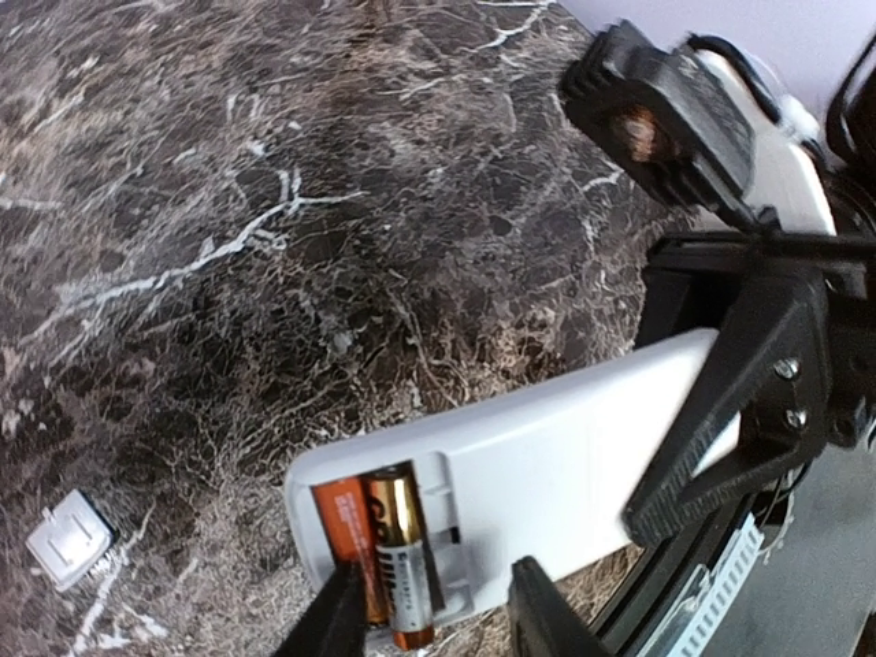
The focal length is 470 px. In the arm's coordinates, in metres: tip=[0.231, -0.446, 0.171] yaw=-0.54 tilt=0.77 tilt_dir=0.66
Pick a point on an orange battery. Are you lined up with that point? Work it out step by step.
Orange battery: pixel (338, 498)
Going straight down, the gripper lands at: (435, 577)
Offset right in the picture ≈ -0.022 m
Offset up in the picture ≈ 0.019 m
Picture right, in the arm's axes = (cos(yaw), sin(yaw)) = (cos(-0.54), sin(-0.54)) = (0.858, -0.514)
Picture up, in the arm's axes = (-sin(yaw), cos(yaw)) = (0.514, 0.858)
Move = offset right × picture right + offset up × picture up = -0.022 × (0.858, -0.514) + 0.019 × (0.514, 0.858) = (-0.009, 0.028) m
Goal = tip + move = (0.231, -0.446) + (-0.009, 0.028) = (0.222, -0.418) m
Length of the move = √((-0.009)² + 0.028²) = 0.029 m
Lined up (within 0.02 m)? 0.029 ≥ 0.02, so no
